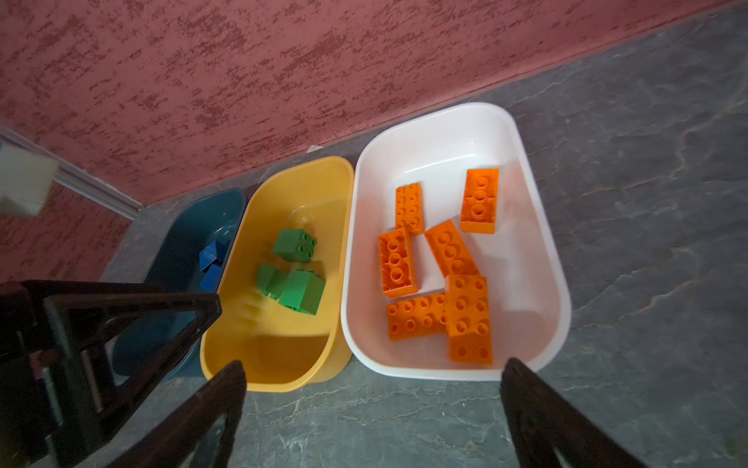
Accounting for perspective, the smaller of the white container @ (x=466, y=137) and the orange brick @ (x=481, y=182) is the orange brick.
In this photo, the way the orange brick @ (x=481, y=182) must go, left or right, to reach the green brick @ (x=305, y=285) is left.
Carrying the orange brick @ (x=481, y=182) to the mustard yellow plastic tub @ (x=292, y=350) means a horizontal move to the left in the frame.
In image terms, the vertical direction the mustard yellow plastic tub @ (x=292, y=350) must move to reach the orange brick @ (x=481, y=182) is up.
the on-screen vertical direction for getting the white container @ (x=466, y=137) to the mustard yellow plastic tub @ (x=292, y=350) is down
To place the white container @ (x=466, y=137) at the green brick @ (x=305, y=285), the robot would have to move it horizontally to the left in the image.
